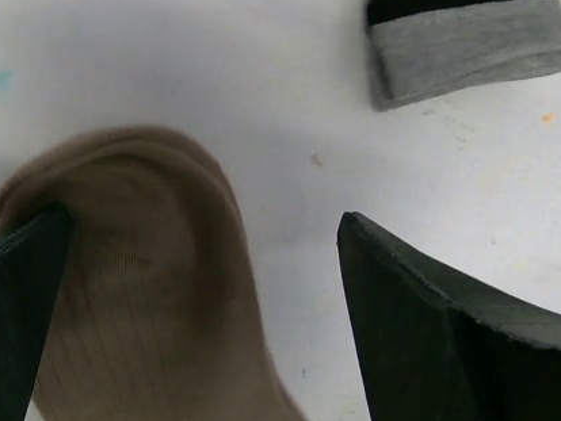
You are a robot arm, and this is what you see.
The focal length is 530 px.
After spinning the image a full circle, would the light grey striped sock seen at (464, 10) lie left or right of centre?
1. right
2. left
1.
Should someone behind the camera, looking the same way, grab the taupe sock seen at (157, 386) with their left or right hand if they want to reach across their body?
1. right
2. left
1.
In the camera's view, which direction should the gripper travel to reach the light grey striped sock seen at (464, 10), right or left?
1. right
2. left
1.
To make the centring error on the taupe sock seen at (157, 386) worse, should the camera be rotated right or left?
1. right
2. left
1.
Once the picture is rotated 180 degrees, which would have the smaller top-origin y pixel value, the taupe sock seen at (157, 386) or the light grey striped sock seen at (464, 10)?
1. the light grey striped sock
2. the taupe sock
2.
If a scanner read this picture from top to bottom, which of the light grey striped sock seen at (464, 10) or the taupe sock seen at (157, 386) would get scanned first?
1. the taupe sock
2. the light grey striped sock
2.
